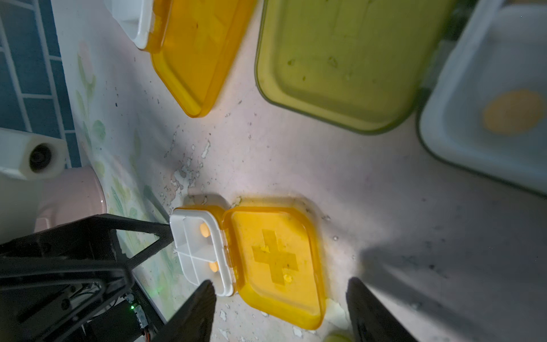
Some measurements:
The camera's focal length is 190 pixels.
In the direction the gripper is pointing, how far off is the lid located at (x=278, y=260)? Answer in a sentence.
Along the gripper's pointing direction, the lid located at (x=278, y=260) lies ahead of the fingertips by 3.0 centimetres.
